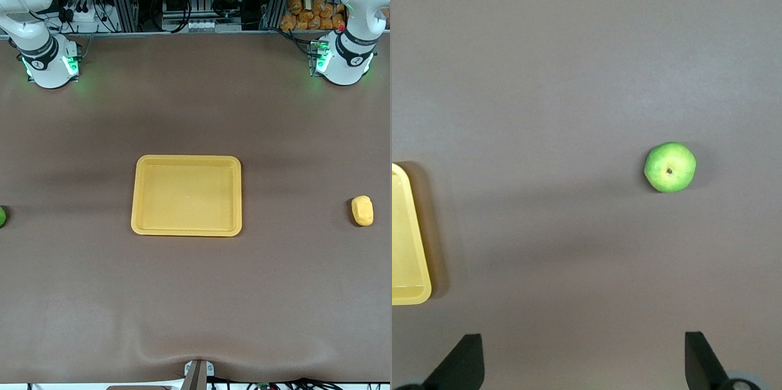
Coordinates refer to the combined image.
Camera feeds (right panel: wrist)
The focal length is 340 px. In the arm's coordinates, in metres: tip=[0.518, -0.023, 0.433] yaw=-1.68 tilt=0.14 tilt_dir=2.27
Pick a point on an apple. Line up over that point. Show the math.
Apple: pixel (669, 167)
Where the gripper would land: (622, 194)
Offset right in the image ≈ 0.073 m
Offset up in the image ≈ 0.049 m
Image right, in the arm's axes = (cos(yaw), sin(yaw)) = (cos(-1.68), sin(-1.68)) = (-0.109, -0.994)
Image up, in the arm's axes = (-sin(yaw), cos(yaw)) = (0.994, -0.109)
Move = offset right · image right + offset up · image up = 0.073 · (-0.109, -0.994) + 0.049 · (0.994, -0.109) = (0.041, -0.078) m
New position = tip + move = (0.518, -0.023) + (0.041, -0.078) = (0.559, -0.101) m
Distance to move = √(0.041² + (-0.078)²) = 0.088 m
Lined up before moving (within 0.02 m)? 0.088 ≥ 0.02, so no
